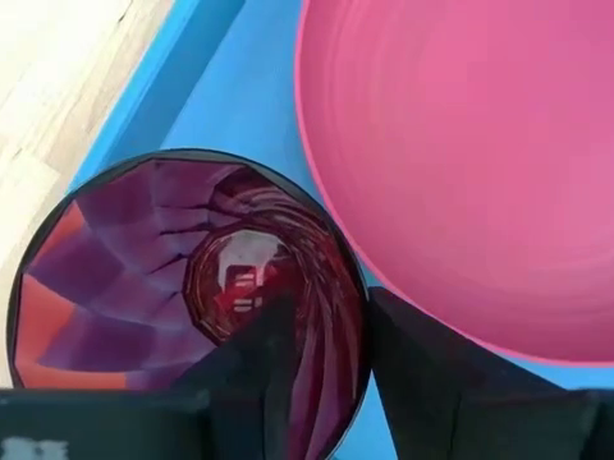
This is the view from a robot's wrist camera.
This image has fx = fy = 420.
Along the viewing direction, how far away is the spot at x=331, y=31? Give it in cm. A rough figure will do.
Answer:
19 cm
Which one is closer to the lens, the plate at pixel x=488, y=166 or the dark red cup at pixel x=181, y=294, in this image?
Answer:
the dark red cup
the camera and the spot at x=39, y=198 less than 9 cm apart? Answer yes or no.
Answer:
no
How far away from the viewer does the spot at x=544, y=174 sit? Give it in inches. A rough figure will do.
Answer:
9 in
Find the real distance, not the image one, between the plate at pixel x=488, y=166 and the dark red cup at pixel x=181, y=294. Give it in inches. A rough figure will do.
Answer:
7 in
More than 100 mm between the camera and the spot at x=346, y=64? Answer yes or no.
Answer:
yes
